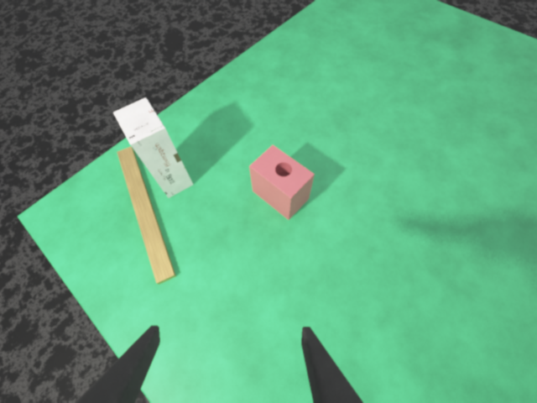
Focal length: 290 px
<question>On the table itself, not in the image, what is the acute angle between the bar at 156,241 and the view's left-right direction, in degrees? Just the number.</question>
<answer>64</answer>
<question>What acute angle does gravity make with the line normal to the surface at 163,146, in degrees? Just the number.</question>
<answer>90</answer>
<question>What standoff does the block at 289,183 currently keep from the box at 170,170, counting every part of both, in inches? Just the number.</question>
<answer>4</answer>
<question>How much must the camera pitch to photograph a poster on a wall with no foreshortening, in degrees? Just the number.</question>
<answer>63</answer>
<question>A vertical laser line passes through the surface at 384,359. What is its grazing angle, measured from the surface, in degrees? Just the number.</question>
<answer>90</answer>
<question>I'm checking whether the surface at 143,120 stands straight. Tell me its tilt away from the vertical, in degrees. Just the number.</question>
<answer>90</answer>
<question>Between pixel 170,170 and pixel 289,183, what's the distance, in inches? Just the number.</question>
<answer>7</answer>
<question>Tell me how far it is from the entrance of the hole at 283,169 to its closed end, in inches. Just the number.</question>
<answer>1</answer>
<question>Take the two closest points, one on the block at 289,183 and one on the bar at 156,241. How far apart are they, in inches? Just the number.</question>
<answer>6</answer>
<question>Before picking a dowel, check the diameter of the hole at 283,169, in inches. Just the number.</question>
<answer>1</answer>
